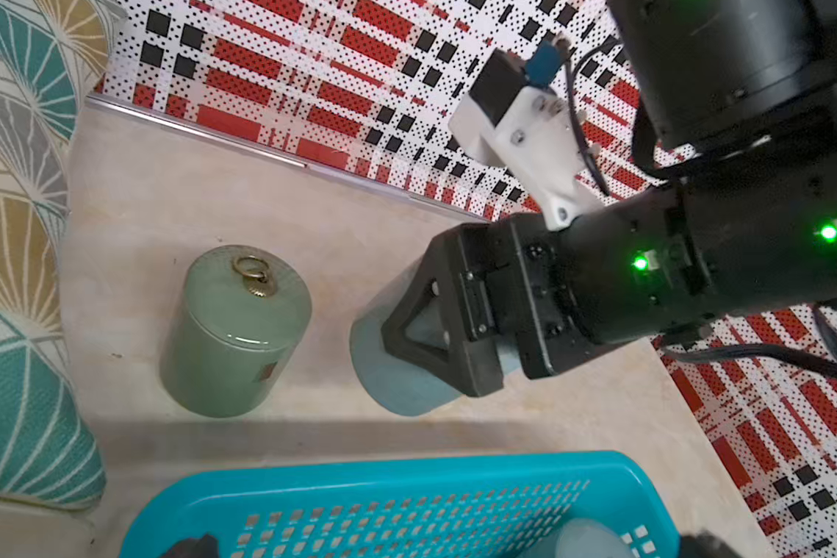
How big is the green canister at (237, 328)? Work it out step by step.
Physical span: about 11.3 cm
Opposite edges: (208, 416), (263, 251)
Apparent span = sqrt((263 - 208)^2 + (416 - 251)^2) = 174 px
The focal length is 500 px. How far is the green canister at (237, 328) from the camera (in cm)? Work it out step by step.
Depth = focal length * physical span / apparent span = 500 * 11.3 / 174 = 32.5 cm
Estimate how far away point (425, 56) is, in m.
0.595
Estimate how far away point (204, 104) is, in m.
0.566
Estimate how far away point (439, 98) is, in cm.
64.3
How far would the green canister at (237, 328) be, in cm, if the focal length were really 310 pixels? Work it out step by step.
Depth = focal length * physical span / apparent span = 310 * 11.3 / 174 = 20.1 cm
